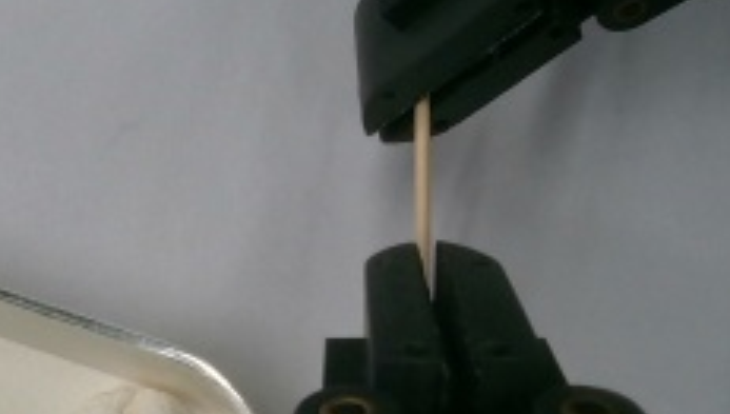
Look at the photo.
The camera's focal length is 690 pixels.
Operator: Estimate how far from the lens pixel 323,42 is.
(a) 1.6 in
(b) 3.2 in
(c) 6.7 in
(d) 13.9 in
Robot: c
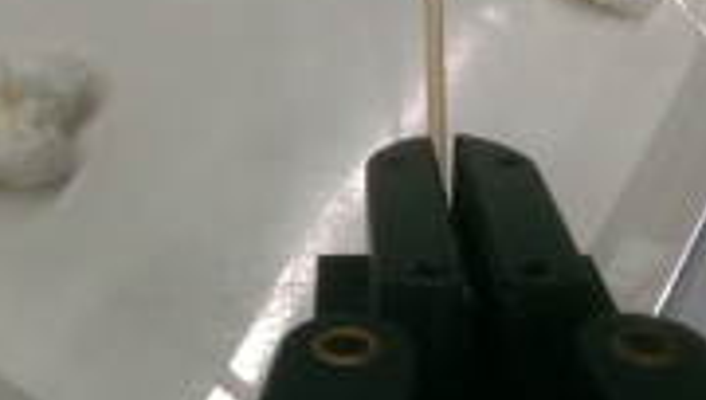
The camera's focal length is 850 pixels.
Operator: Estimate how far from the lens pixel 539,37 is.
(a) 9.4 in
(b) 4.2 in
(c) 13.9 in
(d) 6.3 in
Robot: d
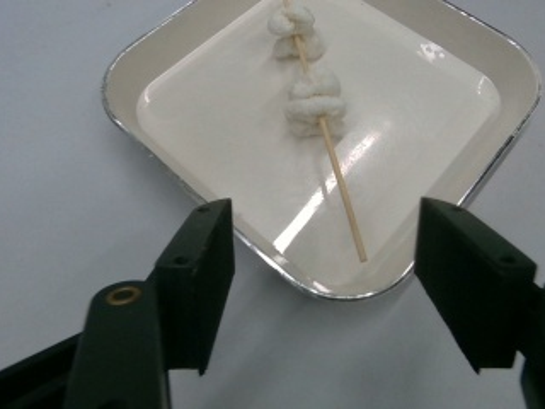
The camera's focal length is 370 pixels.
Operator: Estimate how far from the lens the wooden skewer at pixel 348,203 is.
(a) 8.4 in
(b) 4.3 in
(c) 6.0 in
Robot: c
